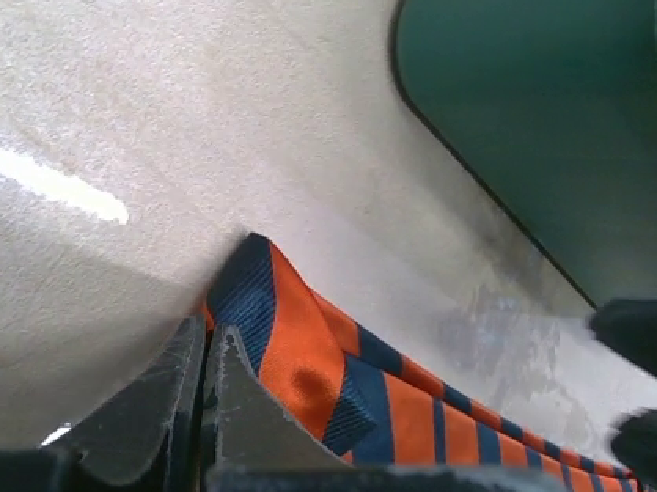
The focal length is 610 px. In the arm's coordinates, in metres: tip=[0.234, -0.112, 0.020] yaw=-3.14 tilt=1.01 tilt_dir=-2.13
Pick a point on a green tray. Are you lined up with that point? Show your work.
Green tray: pixel (535, 21)
Where the gripper would land, going straight down: (177, 330)
Offset right in the picture ≈ 0.080 m
Offset up in the picture ≈ 0.083 m
Picture right, in the arm's axes = (cos(yaw), sin(yaw)) = (cos(-3.14), sin(-3.14)) = (-1.000, -0.002)
Picture up, in the arm's axes = (-sin(yaw), cos(yaw)) = (0.002, -1.000)
Move = offset right × picture right + offset up × picture up = 0.080 × (-1.000, -0.002) + 0.083 × (0.002, -1.000) = (-0.080, -0.083) m
Target = tip + move = (0.234, -0.112) + (-0.080, -0.083) = (0.154, -0.195) m
Distance to move = √((-0.080)² + (-0.083)²) = 0.115 m
Lined up (within 0.02 m)? 0.115 ≥ 0.02, so no
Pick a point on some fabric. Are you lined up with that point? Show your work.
Fabric: pixel (360, 396)
Where the gripper would land, going straight down: (177, 330)
Offset right in the picture ≈ 0.059 m
Offset up in the picture ≈ -0.026 m
Picture right, in the arm's axes = (cos(yaw), sin(yaw)) = (cos(-3.14), sin(-3.14)) = (-1.000, -0.002)
Picture up, in the arm's axes = (-sin(yaw), cos(yaw)) = (0.002, -1.000)
Move = offset right × picture right + offset up × picture up = 0.059 × (-1.000, -0.002) + (-0.026) × (0.002, -1.000) = (-0.059, 0.026) m
Target = tip + move = (0.234, -0.112) + (-0.059, 0.026) = (0.175, -0.086) m
Distance to move = √((-0.059)² + 0.026²) = 0.064 m
Lined up (within 0.02 m)? 0.064 ≥ 0.02, so no
